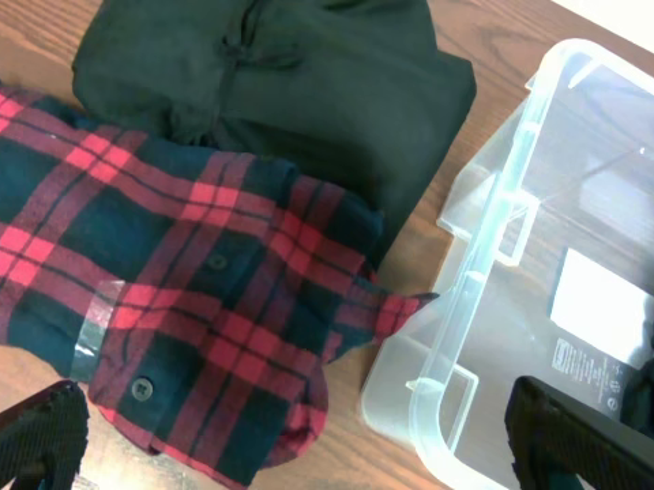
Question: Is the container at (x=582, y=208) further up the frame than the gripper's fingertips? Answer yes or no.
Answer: yes

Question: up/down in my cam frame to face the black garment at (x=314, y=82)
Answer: up

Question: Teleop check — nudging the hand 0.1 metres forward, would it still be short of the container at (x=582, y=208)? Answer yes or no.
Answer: yes

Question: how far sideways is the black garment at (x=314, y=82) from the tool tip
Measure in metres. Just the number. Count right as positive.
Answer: 0.020

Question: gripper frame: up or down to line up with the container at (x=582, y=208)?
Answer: down

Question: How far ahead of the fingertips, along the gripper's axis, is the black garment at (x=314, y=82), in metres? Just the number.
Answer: 0.274

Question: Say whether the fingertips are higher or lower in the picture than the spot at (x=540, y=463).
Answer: higher

